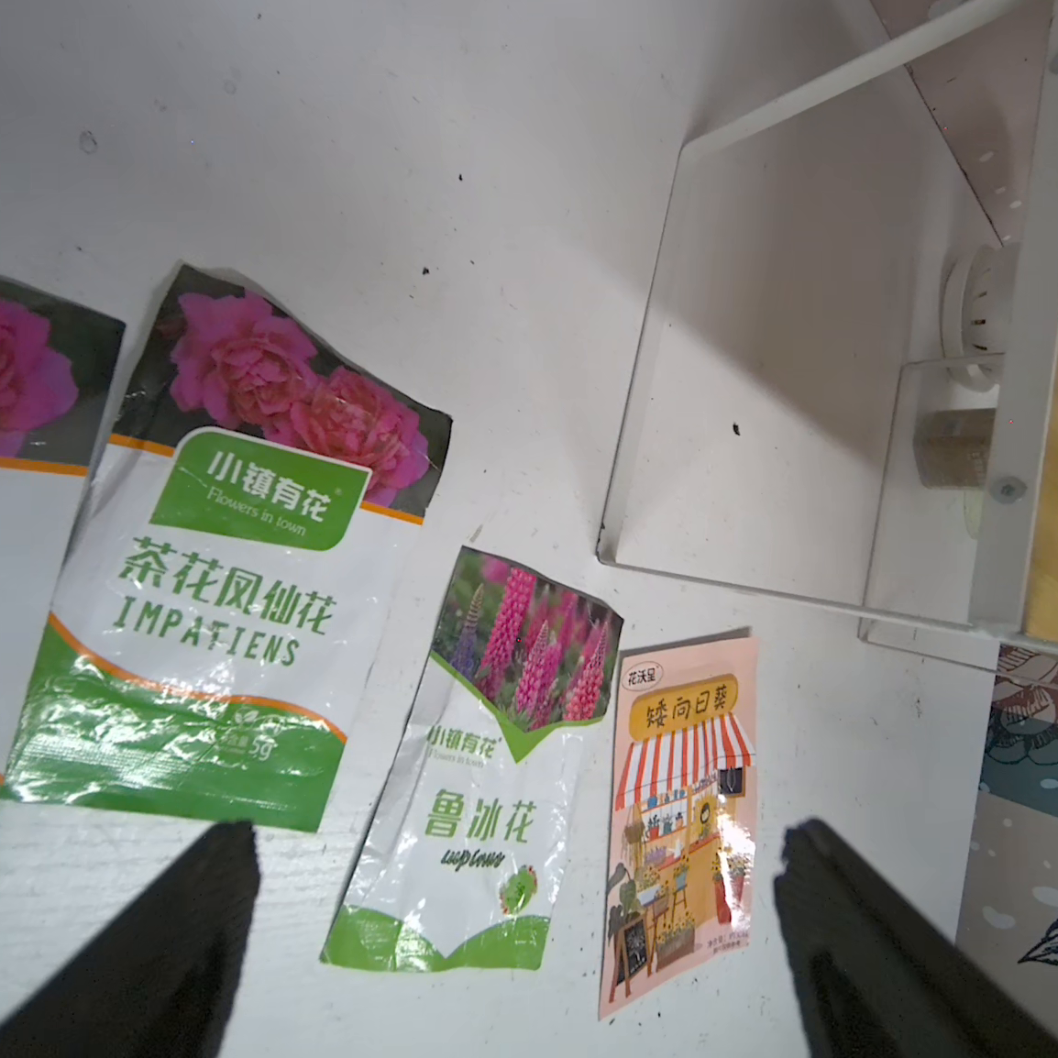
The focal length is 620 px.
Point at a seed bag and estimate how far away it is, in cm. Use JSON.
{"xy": [269, 471], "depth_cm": 19.6}
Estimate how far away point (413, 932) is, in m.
0.239
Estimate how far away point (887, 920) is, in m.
0.072
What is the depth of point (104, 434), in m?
0.173
